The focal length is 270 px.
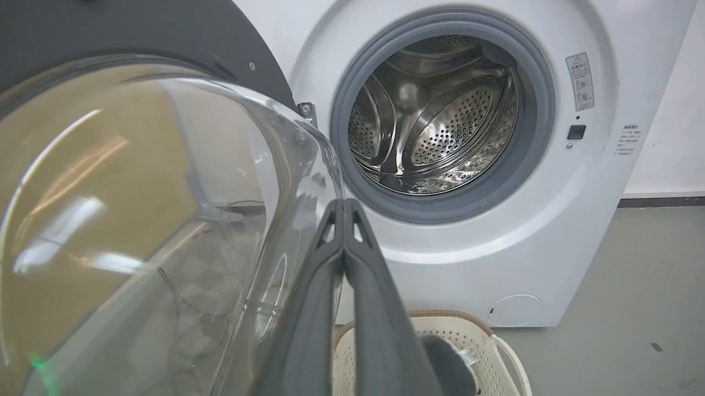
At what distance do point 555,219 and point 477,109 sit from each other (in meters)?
0.346

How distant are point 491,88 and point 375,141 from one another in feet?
1.110

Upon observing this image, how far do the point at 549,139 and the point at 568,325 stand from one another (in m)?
0.510

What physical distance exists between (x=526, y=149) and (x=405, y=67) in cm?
38.5

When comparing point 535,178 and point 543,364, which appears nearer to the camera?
point 535,178

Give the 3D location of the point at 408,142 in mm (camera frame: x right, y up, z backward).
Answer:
(180, 151, -826)

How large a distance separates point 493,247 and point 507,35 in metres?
0.355

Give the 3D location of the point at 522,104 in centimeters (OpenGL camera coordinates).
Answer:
(26.3, 13.1, -40.0)

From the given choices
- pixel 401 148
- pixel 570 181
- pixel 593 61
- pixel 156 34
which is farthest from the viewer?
pixel 401 148

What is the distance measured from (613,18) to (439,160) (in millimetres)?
501

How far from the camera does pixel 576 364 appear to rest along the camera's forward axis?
54.6 cm

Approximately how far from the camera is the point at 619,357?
545 millimetres

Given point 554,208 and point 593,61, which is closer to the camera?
point 593,61

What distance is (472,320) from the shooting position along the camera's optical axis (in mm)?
501

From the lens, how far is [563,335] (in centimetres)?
60.6

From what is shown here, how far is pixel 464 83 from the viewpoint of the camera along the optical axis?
2.265 feet

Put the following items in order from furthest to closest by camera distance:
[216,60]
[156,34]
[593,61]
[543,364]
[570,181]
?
[543,364]
[570,181]
[593,61]
[216,60]
[156,34]

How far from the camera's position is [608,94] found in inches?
14.19

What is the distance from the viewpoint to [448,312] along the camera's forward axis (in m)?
0.521

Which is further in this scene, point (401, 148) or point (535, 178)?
point (401, 148)

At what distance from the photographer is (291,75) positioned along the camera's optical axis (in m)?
0.386

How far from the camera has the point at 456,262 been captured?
0.520 m

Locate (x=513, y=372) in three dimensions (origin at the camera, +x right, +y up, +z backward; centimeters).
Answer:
(26.5, -29.4, -42.0)
